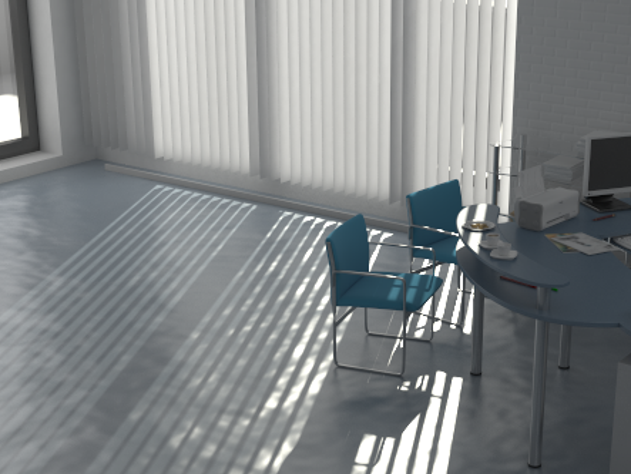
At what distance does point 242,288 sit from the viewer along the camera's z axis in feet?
26.0

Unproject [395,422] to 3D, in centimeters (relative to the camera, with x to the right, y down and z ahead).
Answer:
(38, 89, 605)

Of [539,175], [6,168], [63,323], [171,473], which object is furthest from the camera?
[6,168]

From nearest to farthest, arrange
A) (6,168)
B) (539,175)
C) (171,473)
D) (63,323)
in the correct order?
(171,473), (539,175), (63,323), (6,168)

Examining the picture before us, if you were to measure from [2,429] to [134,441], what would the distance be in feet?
2.16

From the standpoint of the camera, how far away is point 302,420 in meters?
6.08

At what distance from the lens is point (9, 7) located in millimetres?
10570

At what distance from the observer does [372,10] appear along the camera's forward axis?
888 cm

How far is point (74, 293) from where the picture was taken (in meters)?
7.85

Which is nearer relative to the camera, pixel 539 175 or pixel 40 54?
pixel 539 175

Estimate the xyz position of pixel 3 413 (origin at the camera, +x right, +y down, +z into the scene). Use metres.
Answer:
(-1.51, 0.86, 6.22)

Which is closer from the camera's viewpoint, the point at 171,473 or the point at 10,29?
the point at 171,473

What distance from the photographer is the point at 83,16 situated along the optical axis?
35.0ft

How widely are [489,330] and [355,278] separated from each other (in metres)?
0.90

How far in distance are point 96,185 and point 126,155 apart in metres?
0.70

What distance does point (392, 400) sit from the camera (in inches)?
247

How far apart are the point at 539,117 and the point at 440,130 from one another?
811 millimetres

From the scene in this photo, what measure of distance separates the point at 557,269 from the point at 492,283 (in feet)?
1.27

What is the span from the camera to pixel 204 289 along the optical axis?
7.90 metres

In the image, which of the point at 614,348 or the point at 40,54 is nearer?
the point at 614,348

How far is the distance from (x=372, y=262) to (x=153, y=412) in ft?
8.38

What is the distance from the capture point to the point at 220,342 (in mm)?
7061

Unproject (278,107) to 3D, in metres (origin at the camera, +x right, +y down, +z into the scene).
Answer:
(-0.27, -0.98, 9.68)
